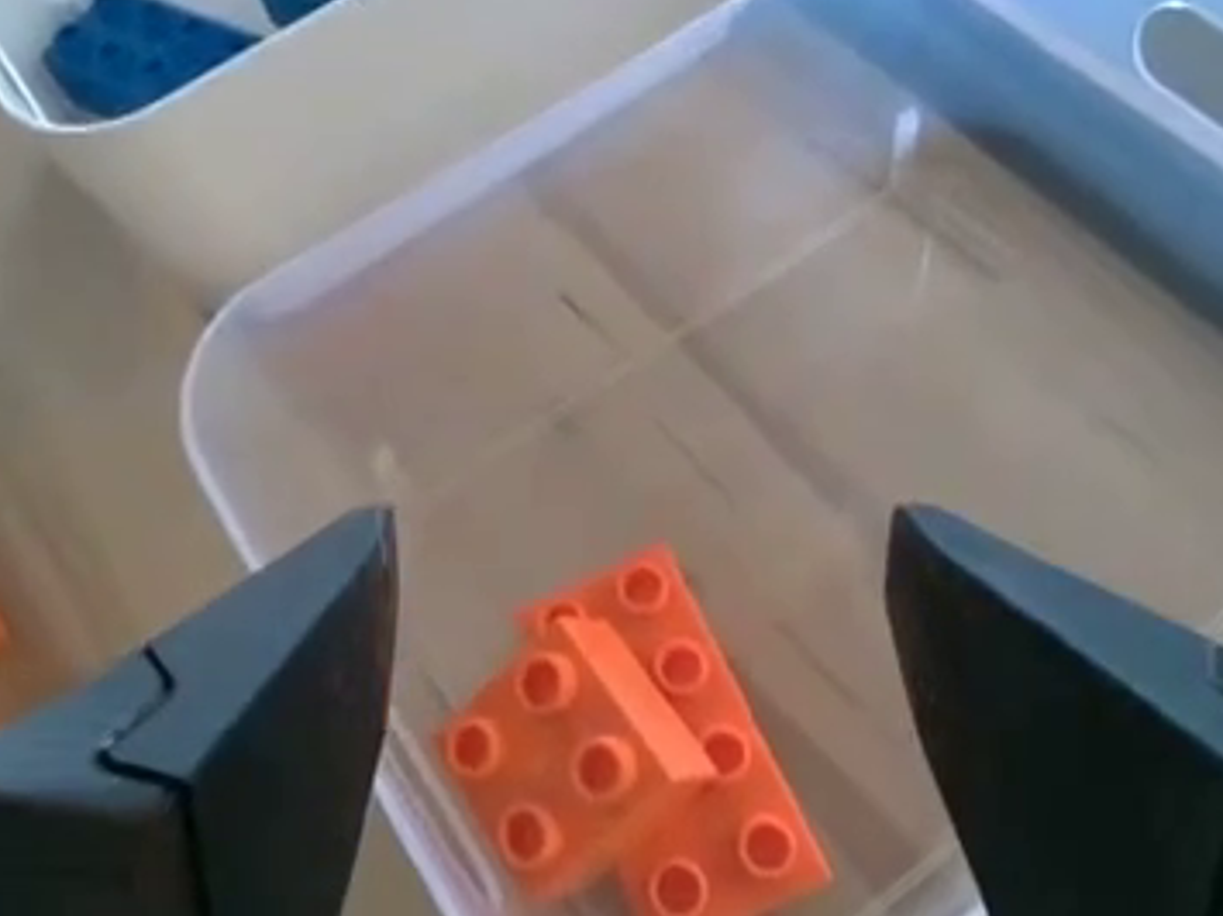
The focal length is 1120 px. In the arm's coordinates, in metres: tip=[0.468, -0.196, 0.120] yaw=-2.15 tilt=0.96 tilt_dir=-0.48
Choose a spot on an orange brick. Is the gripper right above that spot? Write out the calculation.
Orange brick: pixel (728, 859)
Spot straight below the gripper: (694, 775)
Gap right in the picture ≈ 0.004 m
Gap up in the picture ≈ -0.010 m
Picture right, in the arm's axes = (cos(yaw), sin(yaw)) = (cos(-2.15), sin(-2.15)) = (-0.547, -0.837)
Picture up, in the arm's axes = (-sin(yaw), cos(yaw)) = (0.837, -0.547)
Move = gap right · picture right + gap up · picture up = 0.004 · (-0.547, -0.837) + (-0.010) · (0.837, -0.547) = (-0.011, 0.002) m
Target = tip + move = (0.468, -0.196) + (-0.011, 0.002) = (0.457, -0.194) m
Distance to move = √((-0.011)² + 0.002²) = 0.011 m
Lined up (within 0.02 m)? 0.011 < 0.02, so yes
